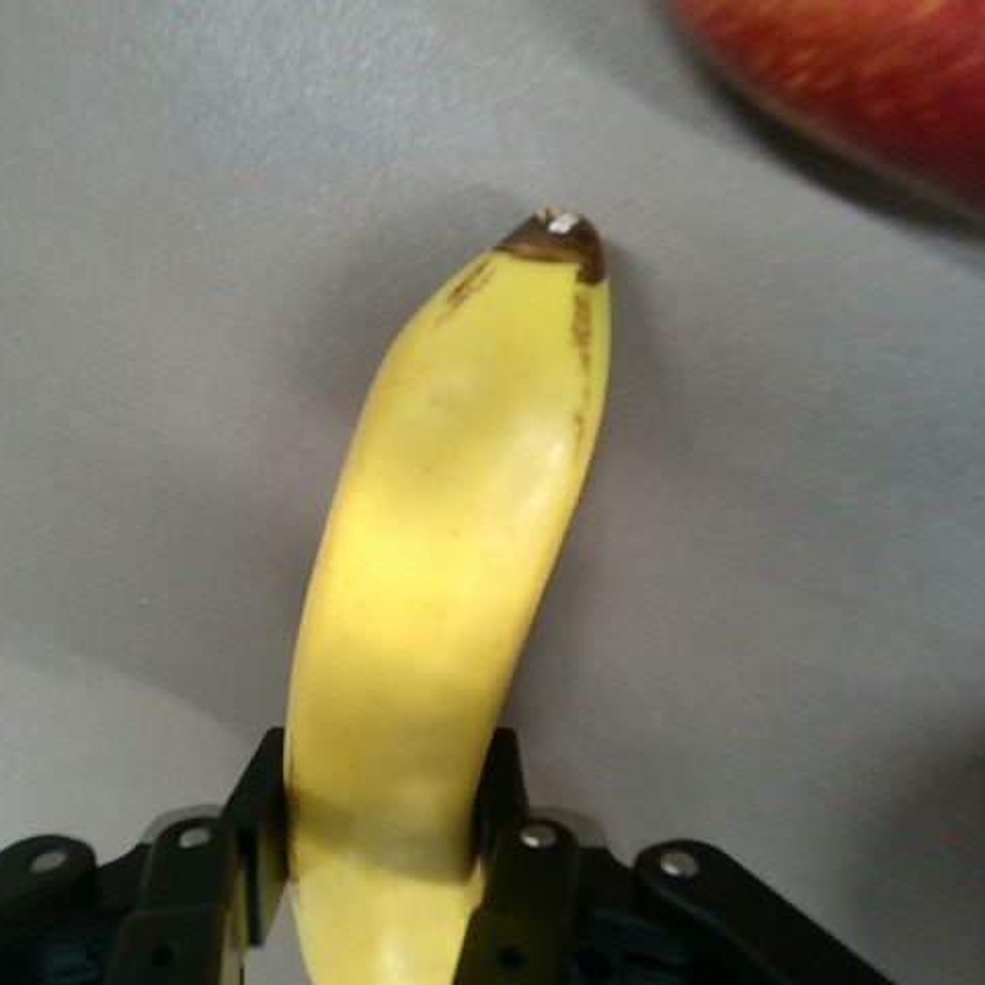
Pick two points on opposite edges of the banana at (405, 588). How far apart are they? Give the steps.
Real size: about 3.6 cm
Endpoints: (314, 565), (531, 620)
Apparent size = sqrt((531 - 314)^2 + (620 - 565)^2) = 224 px
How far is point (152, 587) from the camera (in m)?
0.170
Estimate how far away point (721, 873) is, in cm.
10.7
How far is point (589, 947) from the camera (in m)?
0.106
